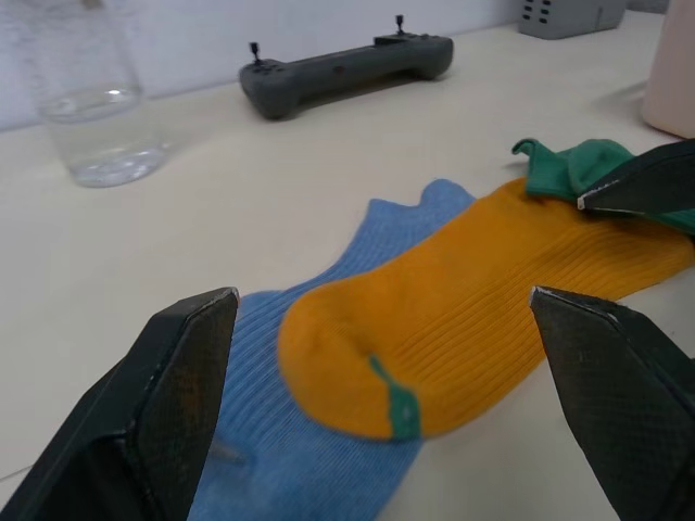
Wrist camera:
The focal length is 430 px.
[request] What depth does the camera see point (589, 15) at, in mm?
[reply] 543 mm
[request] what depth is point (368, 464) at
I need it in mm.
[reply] 129 mm
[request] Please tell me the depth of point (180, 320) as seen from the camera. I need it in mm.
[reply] 74 mm
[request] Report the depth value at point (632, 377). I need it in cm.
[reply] 6.6 cm
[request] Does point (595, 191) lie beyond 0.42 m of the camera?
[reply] No
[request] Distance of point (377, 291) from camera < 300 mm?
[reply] Yes
